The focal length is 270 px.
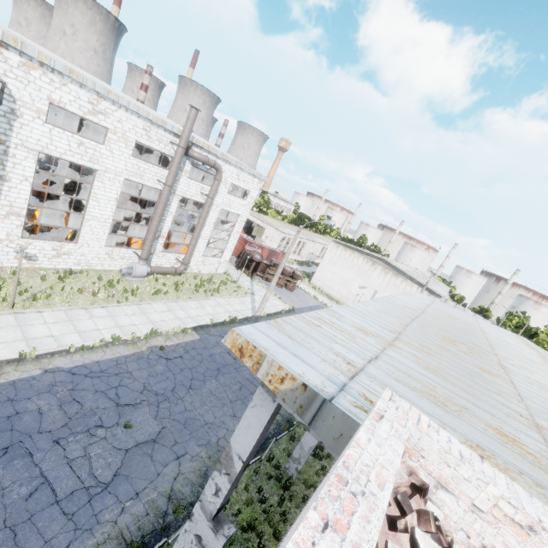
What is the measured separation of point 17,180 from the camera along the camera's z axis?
47.3 feet

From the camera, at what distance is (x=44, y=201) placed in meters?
25.9

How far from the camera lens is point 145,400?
469 inches

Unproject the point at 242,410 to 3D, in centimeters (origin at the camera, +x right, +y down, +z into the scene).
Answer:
(-158, 692, 1388)

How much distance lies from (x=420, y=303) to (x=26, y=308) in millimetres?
20367

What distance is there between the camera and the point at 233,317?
73.8 feet

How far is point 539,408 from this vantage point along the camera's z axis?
18.1 feet

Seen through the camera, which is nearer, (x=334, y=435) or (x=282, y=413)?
(x=334, y=435)

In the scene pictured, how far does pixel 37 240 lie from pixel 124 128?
8540 mm

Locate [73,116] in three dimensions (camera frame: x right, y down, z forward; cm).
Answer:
(-2117, -1657, 2889)

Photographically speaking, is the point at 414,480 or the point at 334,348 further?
the point at 334,348

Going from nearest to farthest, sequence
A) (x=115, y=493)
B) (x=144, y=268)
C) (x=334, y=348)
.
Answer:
(x=334, y=348) < (x=115, y=493) < (x=144, y=268)

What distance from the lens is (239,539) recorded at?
888 cm

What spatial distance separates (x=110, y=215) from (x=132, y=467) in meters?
15.5

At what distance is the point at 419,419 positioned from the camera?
2.45m

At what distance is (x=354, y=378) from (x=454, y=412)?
158cm

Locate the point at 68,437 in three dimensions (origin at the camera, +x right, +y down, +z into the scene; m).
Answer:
(-7.03, 5.60, 9.35)

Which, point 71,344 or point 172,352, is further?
point 172,352

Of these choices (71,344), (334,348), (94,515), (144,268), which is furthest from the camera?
(144,268)

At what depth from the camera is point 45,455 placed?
865 cm

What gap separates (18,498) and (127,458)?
2.81 m

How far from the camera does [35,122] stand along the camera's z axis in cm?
1382

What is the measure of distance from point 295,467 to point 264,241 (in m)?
39.1
